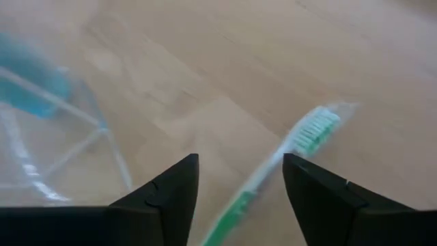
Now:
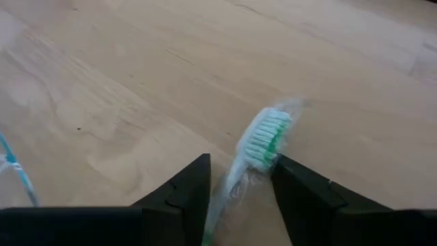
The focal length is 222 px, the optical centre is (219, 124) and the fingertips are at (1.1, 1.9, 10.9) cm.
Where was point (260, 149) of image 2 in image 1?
[308, 140]
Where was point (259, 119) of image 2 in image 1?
[312, 115]
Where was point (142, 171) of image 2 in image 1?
[198, 135]
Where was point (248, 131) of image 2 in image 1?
[301, 123]
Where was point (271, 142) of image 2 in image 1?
[318, 136]
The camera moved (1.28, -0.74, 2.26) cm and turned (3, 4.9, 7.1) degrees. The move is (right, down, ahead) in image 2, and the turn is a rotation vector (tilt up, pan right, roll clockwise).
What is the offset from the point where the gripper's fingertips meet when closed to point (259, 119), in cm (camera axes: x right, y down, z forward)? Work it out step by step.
In image 1: (312, 115)
Lens distortion: too large to triangulate
Depth: about 9.8 cm
Right of the camera = (x - centre x) * depth / focal length = (259 - 219) * 9.8 / 222 = 1.8 cm
Down from the camera = (y - centre y) * depth / focal length = (119 - 124) * 9.8 / 222 = -0.2 cm
From the fingertips = (right, down, depth) - fingertips = (1.8, -0.2, 9.8) - (1.1, 1.9, 10.9) = (0.7, -2.1, -1.1) cm
If I closed now, would that point be between the fingertips? no
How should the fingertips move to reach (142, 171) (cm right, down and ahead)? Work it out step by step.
In image 1: (198, 135)
Lens distortion: small
With the camera's turn undone = (198, 135) rotated by (-3, -4.9, -7.1) degrees = (181, 151)
Disparity in x = 181 - 142 = 39 px
Pixels from centre = 181 - 219 = -38 px
Depth = (focal length * move right - pixels from centre * move ahead) / disparity = (222 * 1.28 - (-38) * 2.26) / 39 = (284.16 - (-85.88)) / 39 = 370.04 / 39 = 9.5 cm
Right of the camera = (x - centre x) * depth / focal length = (142 - 219) * 9.5 / 222 = -3.3 cm
Down from the camera = (y - centre y) * depth / focal length = (171 - 124) * 9.5 / 222 = 2.0 cm
From the fingertips = (right, down, depth) - fingertips = (-3.3, 2.0, 9.5) - (1.1, 1.9, 10.9) = (-4.4, 0.1, -1.4) cm
If I closed now, would that point be between the fingertips? maybe
